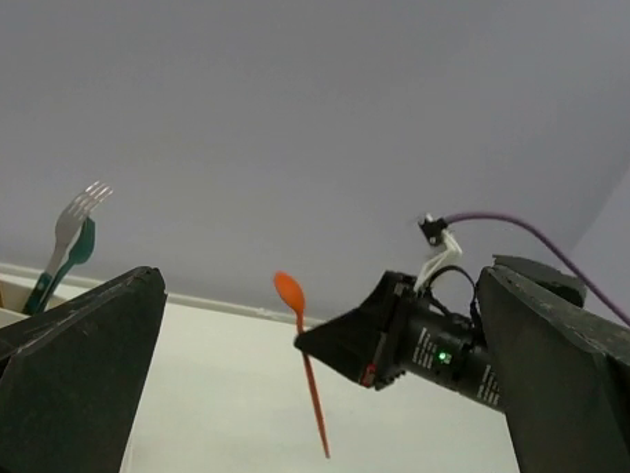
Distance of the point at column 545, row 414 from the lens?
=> 10.1 cm.
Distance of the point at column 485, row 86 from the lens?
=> 79.1 cm.
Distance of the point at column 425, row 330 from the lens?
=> 43.0 cm.
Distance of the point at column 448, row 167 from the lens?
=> 85.7 cm.
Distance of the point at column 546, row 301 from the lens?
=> 11.1 cm.
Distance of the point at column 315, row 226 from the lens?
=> 85.5 cm.
